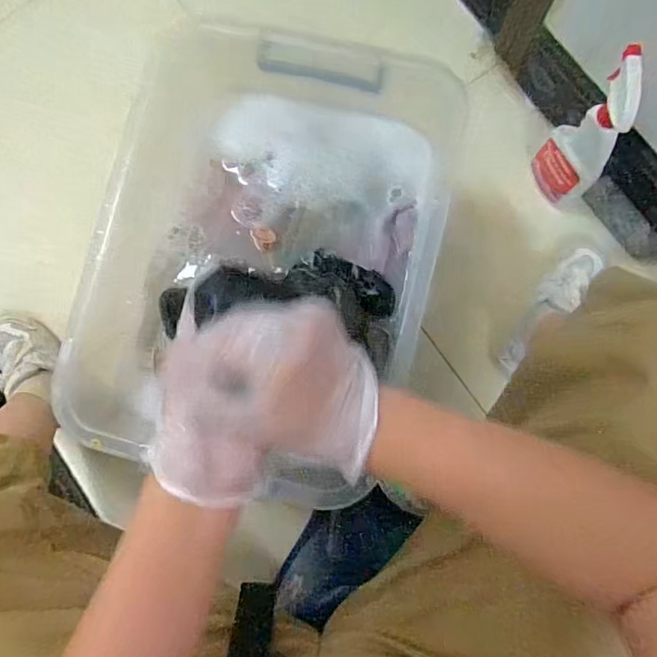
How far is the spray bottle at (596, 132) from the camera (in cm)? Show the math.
Edge pixels: (642, 54), (532, 176)
Real size ~ 22.1 cm
Apparent size = sqrt((642 - 532)**2 + (176 - 54)**2) = 164 px
Focal length ~ 500 px
Depth = focal length * real size / apparent size = 500 * 22.1 / 164 = 67.4 cm
